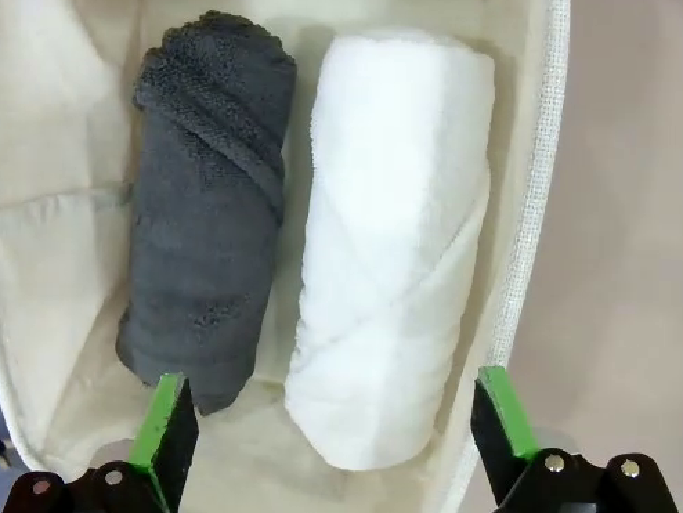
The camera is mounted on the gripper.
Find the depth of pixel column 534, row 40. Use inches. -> 5.1
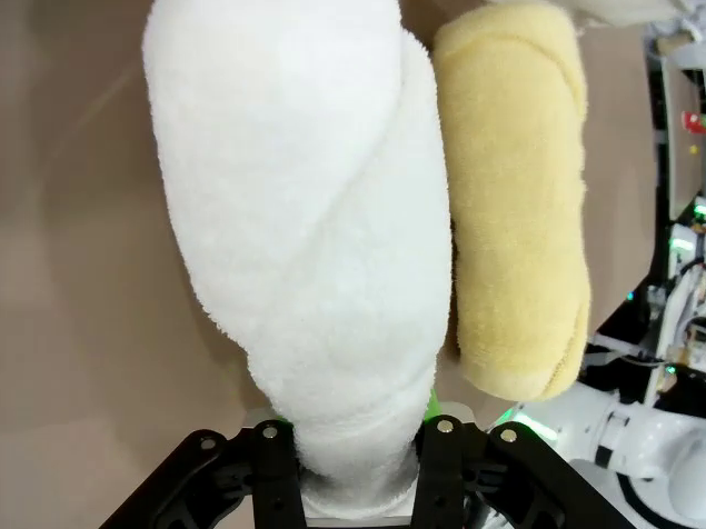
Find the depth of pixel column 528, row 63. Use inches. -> 5.8
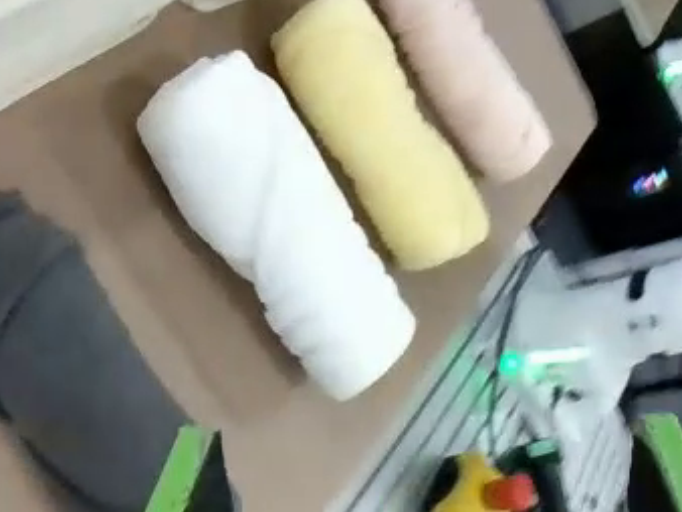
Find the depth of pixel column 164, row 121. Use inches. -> 15.3
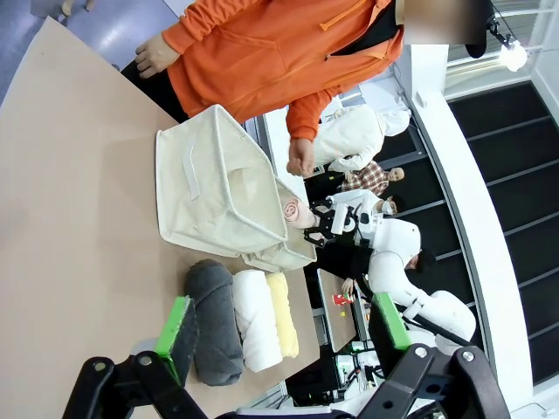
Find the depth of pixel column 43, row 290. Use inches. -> 10.3
